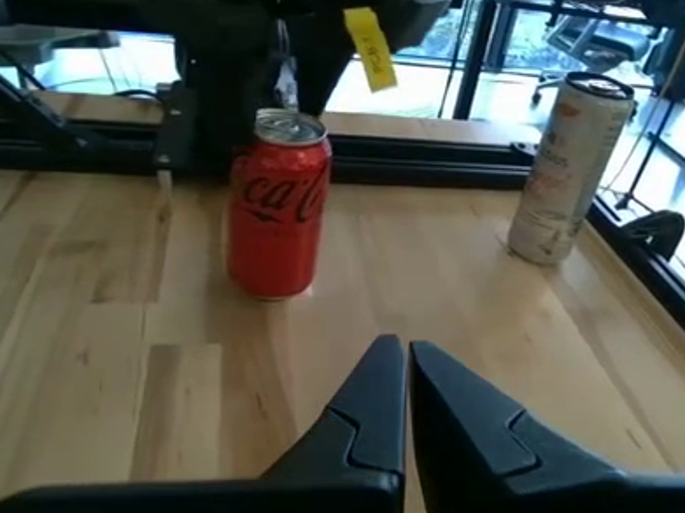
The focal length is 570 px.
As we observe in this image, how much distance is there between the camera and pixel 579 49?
3329 millimetres

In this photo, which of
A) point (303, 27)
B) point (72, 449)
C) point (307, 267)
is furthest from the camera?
point (307, 267)

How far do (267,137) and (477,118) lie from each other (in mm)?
3057

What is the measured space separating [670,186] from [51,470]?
322.6 cm

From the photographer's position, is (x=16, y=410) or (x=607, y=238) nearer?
(x=16, y=410)

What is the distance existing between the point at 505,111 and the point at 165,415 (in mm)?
3292

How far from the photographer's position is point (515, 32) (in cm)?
357.7

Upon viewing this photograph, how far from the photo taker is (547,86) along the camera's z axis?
3.506 meters

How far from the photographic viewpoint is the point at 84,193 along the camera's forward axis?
1.652 feet

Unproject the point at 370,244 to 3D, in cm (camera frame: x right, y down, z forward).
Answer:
(2.5, -1.1, 49.4)

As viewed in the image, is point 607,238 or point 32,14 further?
point 32,14

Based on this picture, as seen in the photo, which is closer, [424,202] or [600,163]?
[600,163]

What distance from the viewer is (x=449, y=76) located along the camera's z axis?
3291 millimetres

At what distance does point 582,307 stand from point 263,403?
275 millimetres

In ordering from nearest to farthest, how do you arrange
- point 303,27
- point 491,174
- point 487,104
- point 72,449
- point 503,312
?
point 72,449 < point 303,27 < point 503,312 < point 491,174 < point 487,104

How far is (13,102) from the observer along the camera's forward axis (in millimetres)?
486

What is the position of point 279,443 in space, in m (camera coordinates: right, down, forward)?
(-0.035, 0.106, 0.320)

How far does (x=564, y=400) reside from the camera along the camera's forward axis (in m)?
0.373

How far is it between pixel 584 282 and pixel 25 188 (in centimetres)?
49.0

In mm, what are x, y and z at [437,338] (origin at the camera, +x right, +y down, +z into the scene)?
(69, 59, 408)

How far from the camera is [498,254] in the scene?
507mm

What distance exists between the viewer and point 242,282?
0.410 metres
